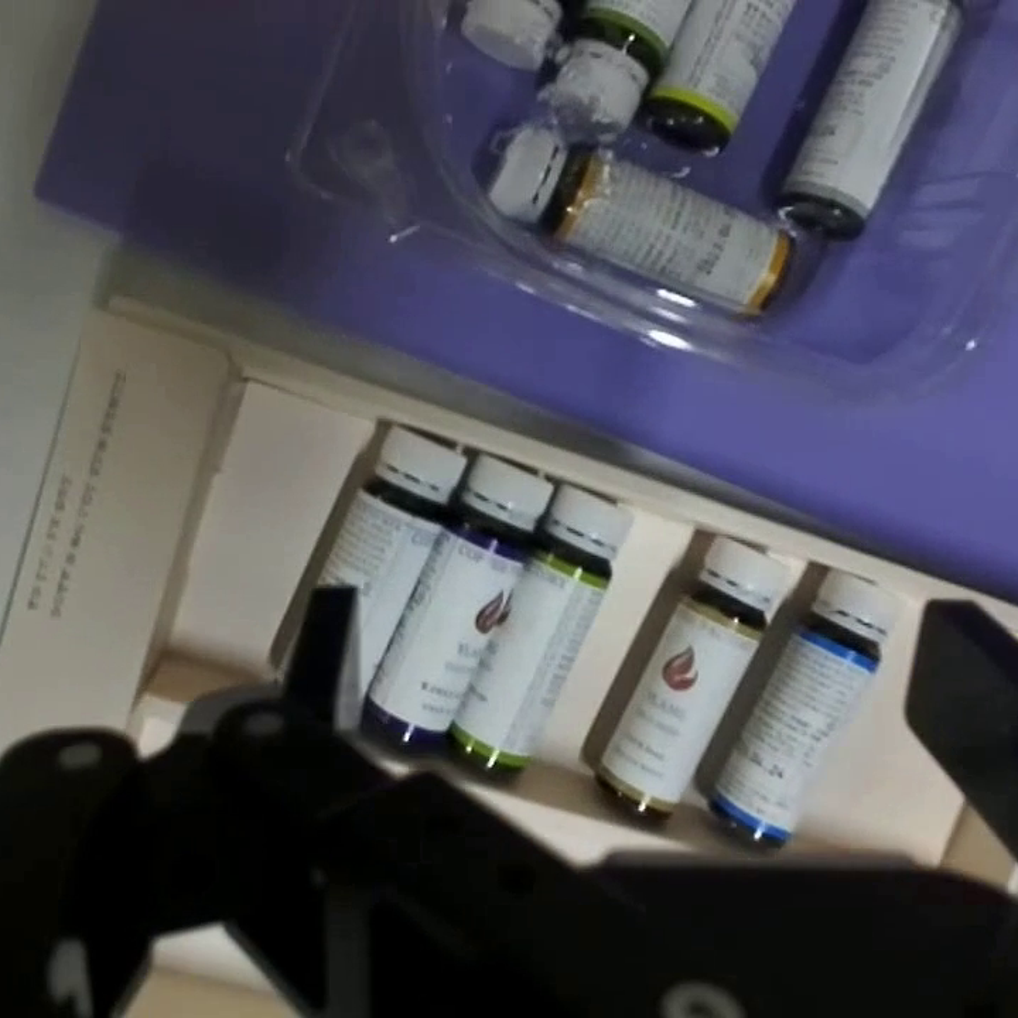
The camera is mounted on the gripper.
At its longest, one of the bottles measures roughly 7.9 centimeters.
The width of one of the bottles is 2.3 centimeters.
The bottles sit 28.1 centimeters from the camera.
